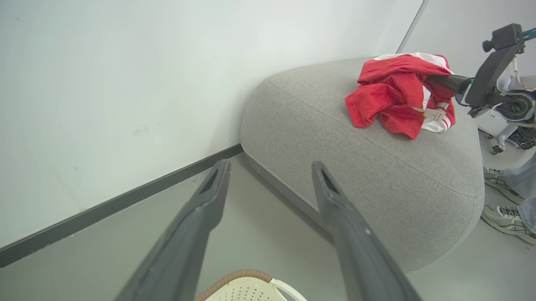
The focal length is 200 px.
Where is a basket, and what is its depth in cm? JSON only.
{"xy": [247, 288], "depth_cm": 35.4}
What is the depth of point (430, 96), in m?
0.356
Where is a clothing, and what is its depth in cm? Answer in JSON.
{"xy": [394, 96], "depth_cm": 37.2}
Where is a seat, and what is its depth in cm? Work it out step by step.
Location: (376, 175)
Endpoints: (256, 87), (478, 220)
Apparent span = sqrt((478 - 256)^2 + (220 - 87)^2) = 259 px
True span: about 52.0 cm
Depth = focal length * true span / apparent span = 200 * 52.0 / 259 = 40.2 cm
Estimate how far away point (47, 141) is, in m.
0.316
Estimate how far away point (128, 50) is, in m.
0.322
